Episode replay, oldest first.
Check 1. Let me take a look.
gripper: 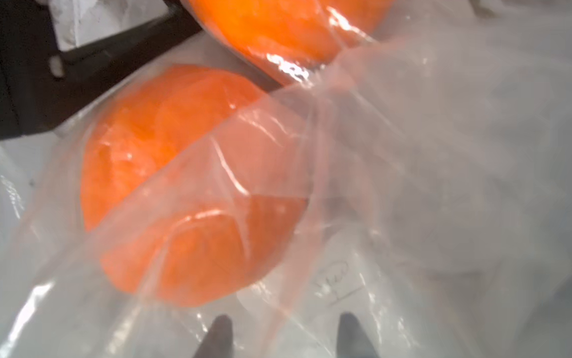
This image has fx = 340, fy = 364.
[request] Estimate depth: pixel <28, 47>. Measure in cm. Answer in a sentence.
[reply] The camera is separated from pixel <28, 47> by 8.8 cm.
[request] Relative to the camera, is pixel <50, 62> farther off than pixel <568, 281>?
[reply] No.
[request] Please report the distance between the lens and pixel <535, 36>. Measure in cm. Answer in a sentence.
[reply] The camera sees pixel <535, 36> at a depth of 11.6 cm.
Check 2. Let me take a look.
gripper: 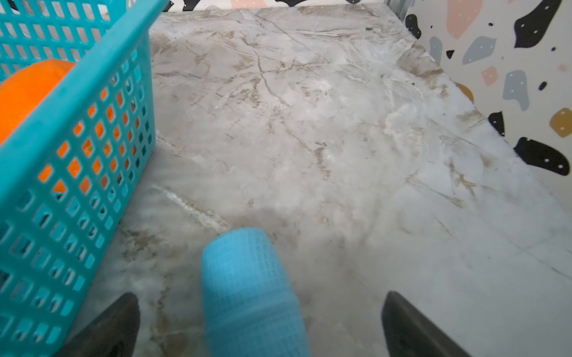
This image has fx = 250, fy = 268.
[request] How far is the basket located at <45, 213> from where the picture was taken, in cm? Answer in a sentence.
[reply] The image puts the basket located at <45, 213> at a depth of 8.7 cm.
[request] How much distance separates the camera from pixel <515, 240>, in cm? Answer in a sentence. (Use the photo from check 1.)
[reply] Pixel <515, 240> lies at roughly 12.2 cm from the camera.
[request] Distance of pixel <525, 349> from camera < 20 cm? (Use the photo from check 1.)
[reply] Yes.
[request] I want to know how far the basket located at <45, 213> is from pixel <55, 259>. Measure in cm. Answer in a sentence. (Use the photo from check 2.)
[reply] The distance separating the basket located at <45, 213> and pixel <55, 259> is roughly 2.1 cm.
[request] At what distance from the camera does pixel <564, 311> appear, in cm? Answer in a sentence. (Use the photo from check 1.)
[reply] From the lens, pixel <564, 311> is about 11.8 cm away.
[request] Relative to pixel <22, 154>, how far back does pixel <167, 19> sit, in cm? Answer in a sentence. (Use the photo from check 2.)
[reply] Compared with pixel <22, 154>, pixel <167, 19> is farther from the lens by 25.3 cm.
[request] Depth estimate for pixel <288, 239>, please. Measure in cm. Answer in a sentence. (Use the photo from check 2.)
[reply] The range from the camera to pixel <288, 239> is 16.7 cm.
